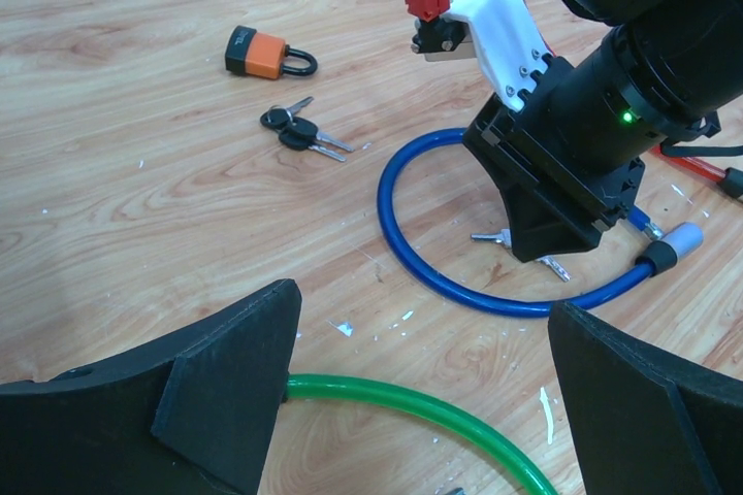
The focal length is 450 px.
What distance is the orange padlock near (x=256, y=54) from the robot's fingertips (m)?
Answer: 0.320
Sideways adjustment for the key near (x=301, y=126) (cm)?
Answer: left by 9.7
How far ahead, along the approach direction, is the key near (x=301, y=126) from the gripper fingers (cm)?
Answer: 21.6
